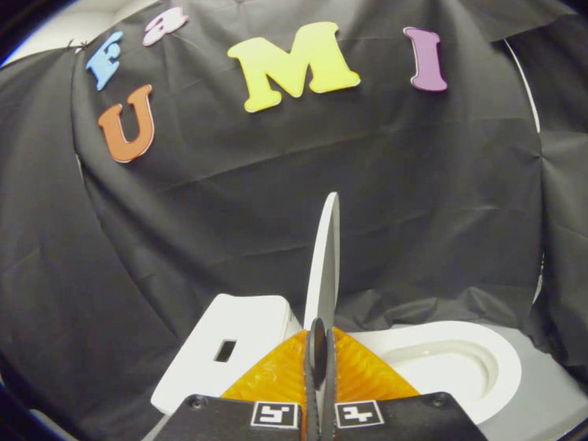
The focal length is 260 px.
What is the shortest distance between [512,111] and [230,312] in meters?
1.142

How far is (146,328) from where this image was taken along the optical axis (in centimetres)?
107.2

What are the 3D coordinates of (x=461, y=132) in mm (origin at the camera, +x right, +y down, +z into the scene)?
(596, -382, 724)

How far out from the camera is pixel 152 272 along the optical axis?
110.8 centimetres

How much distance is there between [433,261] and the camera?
3.209ft

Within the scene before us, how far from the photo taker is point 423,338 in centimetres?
46.2

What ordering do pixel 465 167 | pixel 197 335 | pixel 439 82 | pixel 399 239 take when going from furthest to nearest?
pixel 399 239, pixel 465 167, pixel 439 82, pixel 197 335

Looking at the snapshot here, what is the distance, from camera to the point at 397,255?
0.996 m

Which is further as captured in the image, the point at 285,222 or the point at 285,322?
the point at 285,222

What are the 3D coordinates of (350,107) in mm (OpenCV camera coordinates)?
(175, -429, 748)

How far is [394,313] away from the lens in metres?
1.095

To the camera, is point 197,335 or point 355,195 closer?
point 197,335

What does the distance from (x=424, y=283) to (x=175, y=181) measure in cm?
119.6

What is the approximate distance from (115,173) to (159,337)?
3.261ft

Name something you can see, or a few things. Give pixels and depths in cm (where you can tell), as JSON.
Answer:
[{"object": "toilet lid", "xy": [326, 260]}, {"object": "white tank", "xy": [225, 347], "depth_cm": 40.2}, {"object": "open toilet bowl", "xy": [454, 363]}]

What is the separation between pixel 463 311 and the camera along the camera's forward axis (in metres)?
0.963

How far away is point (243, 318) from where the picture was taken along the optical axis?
0.483 meters

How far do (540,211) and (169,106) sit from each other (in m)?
1.525
